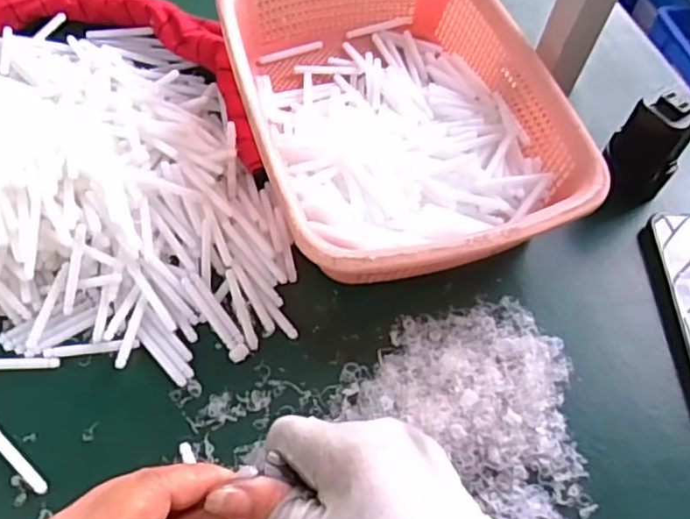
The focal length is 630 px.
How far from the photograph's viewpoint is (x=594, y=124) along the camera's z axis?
0.544 meters

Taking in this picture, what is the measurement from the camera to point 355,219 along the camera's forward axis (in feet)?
1.365

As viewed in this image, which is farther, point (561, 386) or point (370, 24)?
point (370, 24)

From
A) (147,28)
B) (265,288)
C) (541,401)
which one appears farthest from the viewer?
(147,28)

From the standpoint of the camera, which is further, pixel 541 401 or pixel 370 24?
pixel 370 24

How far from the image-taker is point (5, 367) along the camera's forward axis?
391 mm

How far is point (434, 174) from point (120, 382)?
252 millimetres

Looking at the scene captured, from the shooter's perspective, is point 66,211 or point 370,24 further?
point 370,24

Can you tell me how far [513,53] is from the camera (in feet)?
1.590

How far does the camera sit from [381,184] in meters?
0.436

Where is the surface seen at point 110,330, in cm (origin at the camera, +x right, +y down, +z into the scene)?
(-15.2, 4.6, 40.6)

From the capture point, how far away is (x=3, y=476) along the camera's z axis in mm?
359

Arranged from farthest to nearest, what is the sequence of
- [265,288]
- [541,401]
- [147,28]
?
1. [147,28]
2. [265,288]
3. [541,401]

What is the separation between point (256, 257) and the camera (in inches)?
17.26

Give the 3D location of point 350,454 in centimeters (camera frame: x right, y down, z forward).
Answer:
(0.2, 8.2, 26.9)

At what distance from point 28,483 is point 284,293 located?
0.189 metres

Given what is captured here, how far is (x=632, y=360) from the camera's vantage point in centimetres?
43.0

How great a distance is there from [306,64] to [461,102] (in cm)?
14.2

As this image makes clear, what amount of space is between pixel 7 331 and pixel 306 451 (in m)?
0.239

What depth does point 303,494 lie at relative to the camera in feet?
0.898

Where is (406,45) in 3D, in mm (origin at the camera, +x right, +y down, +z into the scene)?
(54, -188, 551)

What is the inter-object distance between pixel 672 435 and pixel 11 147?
47.0cm

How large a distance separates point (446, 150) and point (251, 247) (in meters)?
0.157
